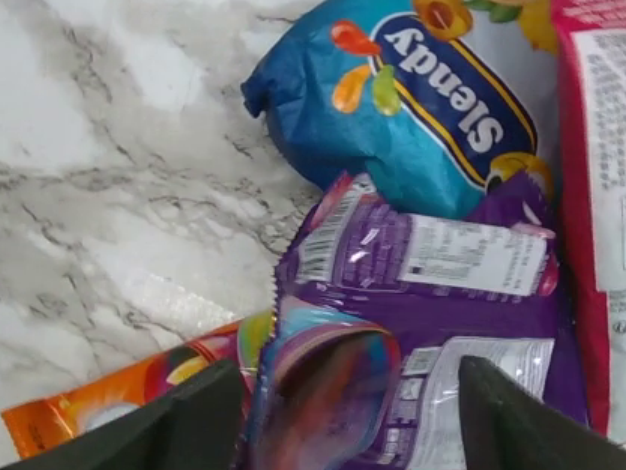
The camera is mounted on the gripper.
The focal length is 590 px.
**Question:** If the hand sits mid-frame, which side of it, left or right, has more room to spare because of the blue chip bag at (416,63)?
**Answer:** Left

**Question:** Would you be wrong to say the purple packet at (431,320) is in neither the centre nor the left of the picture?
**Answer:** No

